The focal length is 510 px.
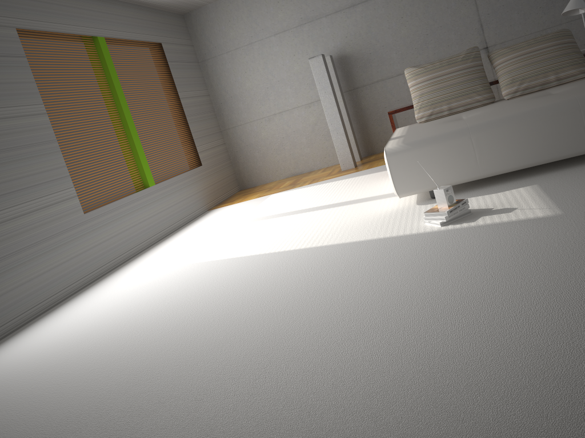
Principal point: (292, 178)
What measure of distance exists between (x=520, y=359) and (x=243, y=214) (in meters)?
4.82

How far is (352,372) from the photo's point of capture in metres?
1.94

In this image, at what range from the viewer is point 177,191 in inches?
273

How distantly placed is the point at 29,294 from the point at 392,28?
6.02 m

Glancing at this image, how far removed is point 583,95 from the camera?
12.1 feet

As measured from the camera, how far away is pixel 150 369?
2.54 m

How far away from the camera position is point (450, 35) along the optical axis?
295 inches

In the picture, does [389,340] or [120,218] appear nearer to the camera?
[389,340]

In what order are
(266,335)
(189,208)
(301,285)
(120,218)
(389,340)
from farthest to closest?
(189,208), (120,218), (301,285), (266,335), (389,340)

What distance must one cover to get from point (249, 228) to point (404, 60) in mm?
4018

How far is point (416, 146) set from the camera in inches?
159

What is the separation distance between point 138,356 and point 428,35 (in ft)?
21.0

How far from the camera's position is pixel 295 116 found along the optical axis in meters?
8.36

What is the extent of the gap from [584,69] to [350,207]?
2.49 meters

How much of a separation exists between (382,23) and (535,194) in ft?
16.2

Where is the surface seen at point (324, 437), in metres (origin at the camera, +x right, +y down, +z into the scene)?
(0.10, 0.83, 1.61)

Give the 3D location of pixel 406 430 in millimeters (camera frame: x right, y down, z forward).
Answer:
(344, 762, 1524)

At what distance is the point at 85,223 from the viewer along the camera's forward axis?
5.14 metres

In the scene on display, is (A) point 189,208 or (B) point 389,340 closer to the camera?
(B) point 389,340

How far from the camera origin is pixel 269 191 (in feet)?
25.0

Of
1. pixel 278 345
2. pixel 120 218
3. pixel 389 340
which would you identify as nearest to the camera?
pixel 389 340

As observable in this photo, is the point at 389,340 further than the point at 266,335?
No

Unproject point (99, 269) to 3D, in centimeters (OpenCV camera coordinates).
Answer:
(-197, 93, 516)
